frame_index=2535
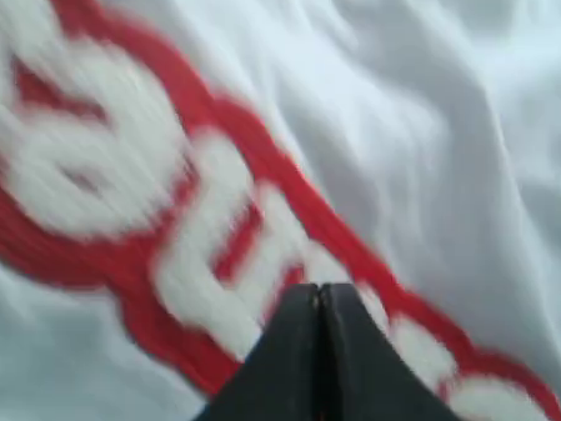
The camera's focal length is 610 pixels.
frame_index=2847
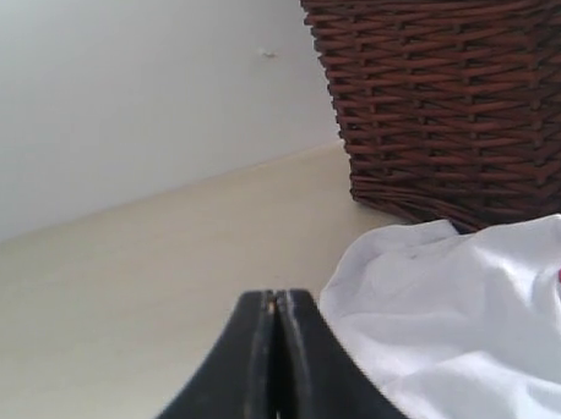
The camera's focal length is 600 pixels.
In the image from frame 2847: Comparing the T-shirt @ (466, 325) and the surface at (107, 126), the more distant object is the surface at (107, 126).
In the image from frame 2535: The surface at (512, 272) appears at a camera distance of 26.4 cm.
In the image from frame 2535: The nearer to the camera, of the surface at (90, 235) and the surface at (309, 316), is the surface at (309, 316).
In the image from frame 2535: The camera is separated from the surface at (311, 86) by 23.2 cm.
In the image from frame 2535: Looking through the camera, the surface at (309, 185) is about 22.7 cm away.
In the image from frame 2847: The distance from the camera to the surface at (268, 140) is 67.5 cm.
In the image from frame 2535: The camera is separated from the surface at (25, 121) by 18.5 cm.
